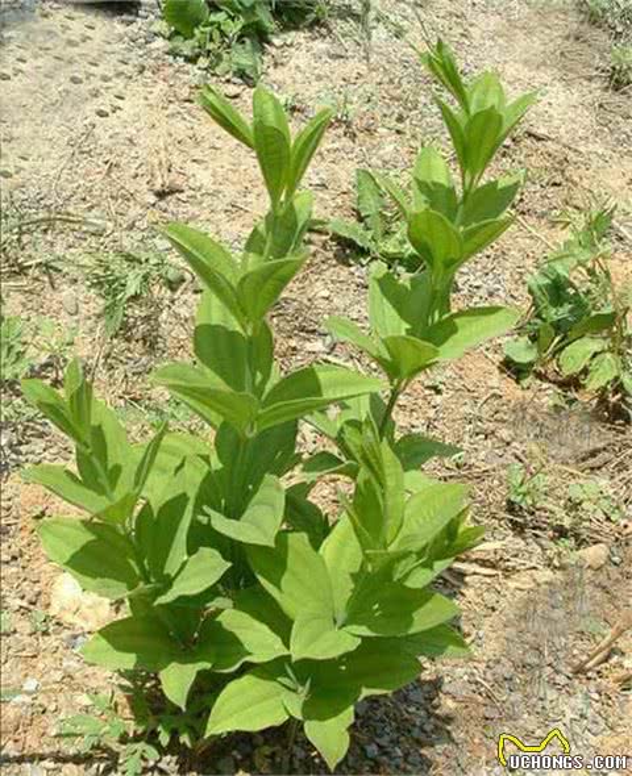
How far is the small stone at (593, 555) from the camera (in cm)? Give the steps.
Opposite edges: (579, 563), (609, 551)
Real size ≈ 7.8 cm
Size in pixels = √((609 - 579)² + (563 - 551)²) = 32 px
Focal length ≈ 1120 px
Depth = focal length · real size / size in pixels = 1120 · 7.8 / 32 = 273.0 cm
